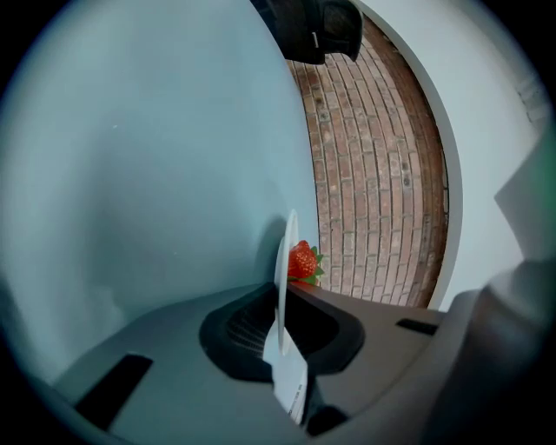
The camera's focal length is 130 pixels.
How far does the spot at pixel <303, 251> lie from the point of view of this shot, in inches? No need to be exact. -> Roughly 5in.
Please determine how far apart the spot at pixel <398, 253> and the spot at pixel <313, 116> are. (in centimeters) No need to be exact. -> My estimate is 78cm.
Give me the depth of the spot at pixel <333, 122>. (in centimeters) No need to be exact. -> Looks like 50cm.
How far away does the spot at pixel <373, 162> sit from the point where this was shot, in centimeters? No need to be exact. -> Maybe 48cm.
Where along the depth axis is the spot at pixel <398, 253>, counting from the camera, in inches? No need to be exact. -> 19in, roughly.
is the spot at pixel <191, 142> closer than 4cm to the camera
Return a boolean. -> False
